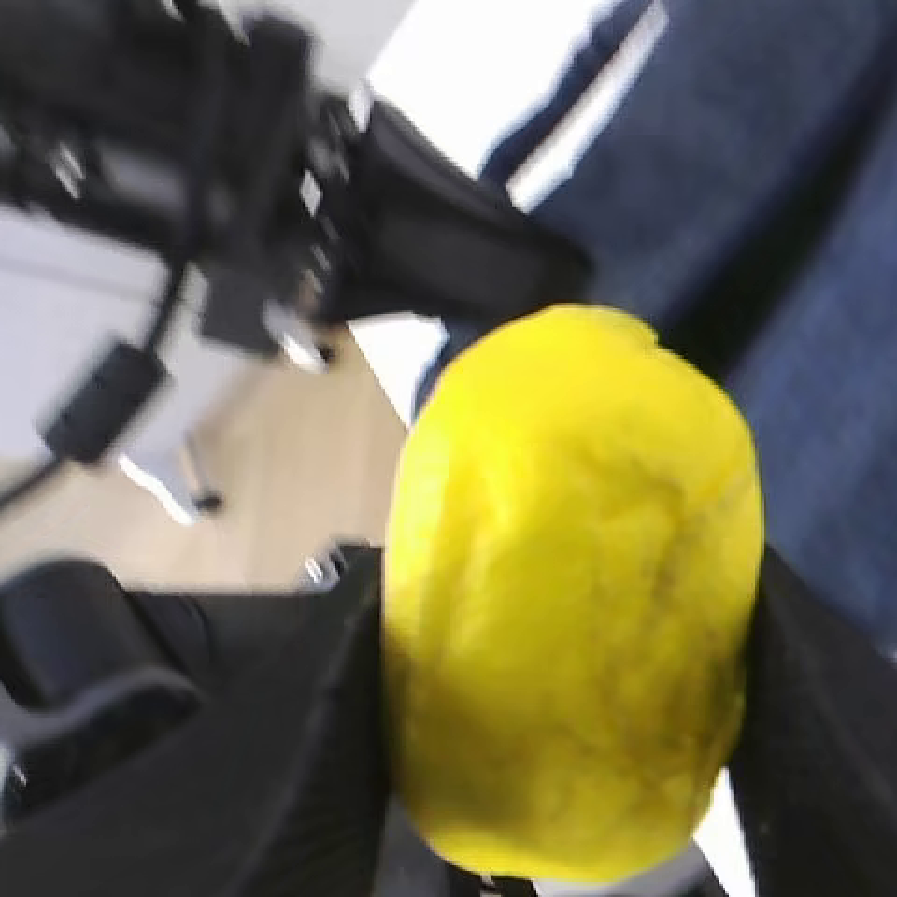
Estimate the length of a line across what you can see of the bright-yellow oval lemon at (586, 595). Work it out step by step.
Actual size ≈ 4.1 cm
Endpoints: (383, 577), (753, 610)
Size in the image = √((753 - 383)² + (610 - 577)²) = 371 px
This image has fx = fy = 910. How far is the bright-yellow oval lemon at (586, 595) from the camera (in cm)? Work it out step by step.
Depth = focal length · actual size / size in the image = 910 · 4.1 / 371 = 10.1 cm
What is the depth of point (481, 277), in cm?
25.9
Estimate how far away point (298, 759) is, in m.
0.072
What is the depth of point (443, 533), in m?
0.098
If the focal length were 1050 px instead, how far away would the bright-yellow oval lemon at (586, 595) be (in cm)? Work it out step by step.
Depth = focal length · actual size / size in the image = 1050 · 4.1 / 371 = 11.6 cm
